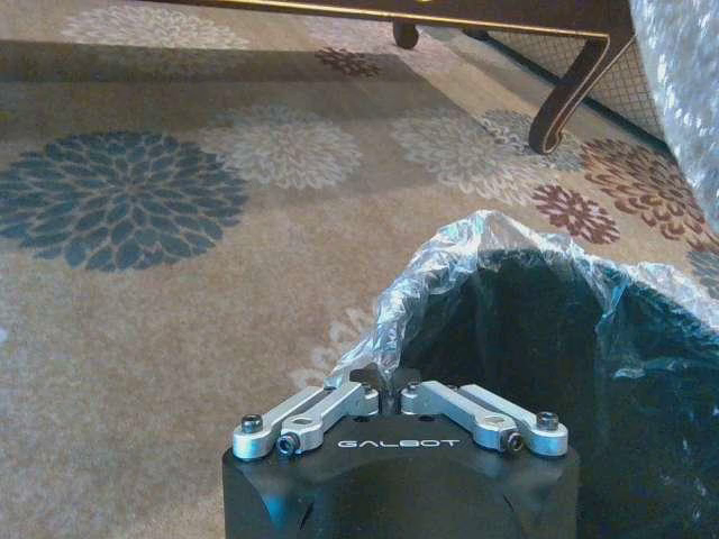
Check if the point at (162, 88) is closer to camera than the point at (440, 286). no
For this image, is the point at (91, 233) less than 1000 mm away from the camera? yes
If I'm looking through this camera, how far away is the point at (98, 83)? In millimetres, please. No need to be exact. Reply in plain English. 942 mm.
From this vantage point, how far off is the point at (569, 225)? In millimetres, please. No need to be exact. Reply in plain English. Approximately 988 mm.
